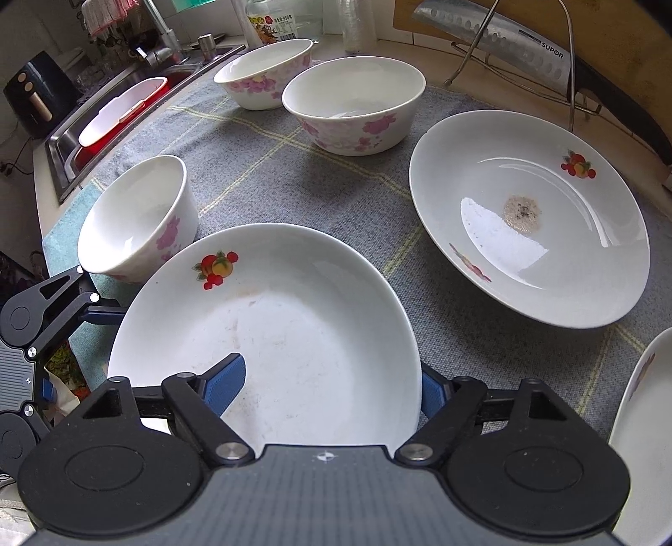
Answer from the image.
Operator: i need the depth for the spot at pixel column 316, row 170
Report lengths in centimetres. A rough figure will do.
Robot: 23 cm.
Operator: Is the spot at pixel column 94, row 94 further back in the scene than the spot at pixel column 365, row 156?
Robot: Yes.
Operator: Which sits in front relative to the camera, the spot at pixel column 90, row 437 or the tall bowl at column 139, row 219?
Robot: The spot at pixel column 90, row 437.
